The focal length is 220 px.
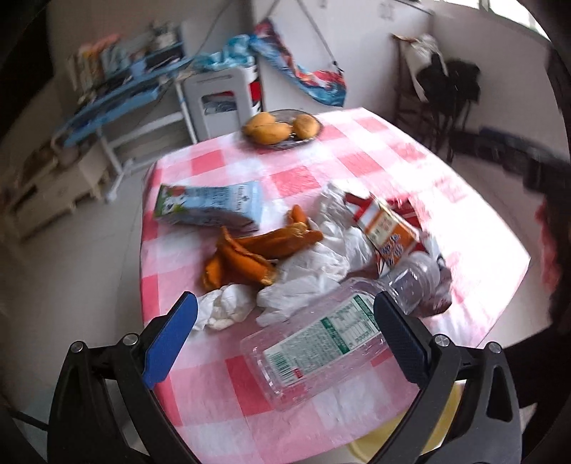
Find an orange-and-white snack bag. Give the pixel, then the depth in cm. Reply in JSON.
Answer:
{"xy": [389, 232], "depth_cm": 19.0}

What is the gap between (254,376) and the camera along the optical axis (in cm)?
14.3

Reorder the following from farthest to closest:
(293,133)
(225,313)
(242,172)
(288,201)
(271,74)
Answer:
(271,74) → (293,133) → (242,172) → (288,201) → (225,313)

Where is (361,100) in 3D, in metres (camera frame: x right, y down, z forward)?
(0.505, -0.862, 1.186)

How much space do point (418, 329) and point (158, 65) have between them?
1.442 metres

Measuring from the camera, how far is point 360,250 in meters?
0.193

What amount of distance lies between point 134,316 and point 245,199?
2.263 feet

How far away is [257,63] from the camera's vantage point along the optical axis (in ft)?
2.969

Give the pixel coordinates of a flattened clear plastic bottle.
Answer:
[321,343]

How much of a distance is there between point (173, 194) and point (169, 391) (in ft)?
0.680

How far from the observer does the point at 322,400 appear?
127mm

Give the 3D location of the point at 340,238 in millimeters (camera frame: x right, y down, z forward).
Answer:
(52, 6, 197)

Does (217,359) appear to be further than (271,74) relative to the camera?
No

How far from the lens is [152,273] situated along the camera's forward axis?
0.209m

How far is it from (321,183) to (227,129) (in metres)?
1.057

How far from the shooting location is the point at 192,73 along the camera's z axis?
2.848 feet

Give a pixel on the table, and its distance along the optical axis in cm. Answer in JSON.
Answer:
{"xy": [357, 164], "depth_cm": 30.8}

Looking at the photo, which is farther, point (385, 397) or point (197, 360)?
point (197, 360)

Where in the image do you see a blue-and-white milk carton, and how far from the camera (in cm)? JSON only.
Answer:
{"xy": [211, 207], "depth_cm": 22.8}

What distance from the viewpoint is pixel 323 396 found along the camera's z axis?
0.130 meters

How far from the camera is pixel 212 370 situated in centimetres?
14.7
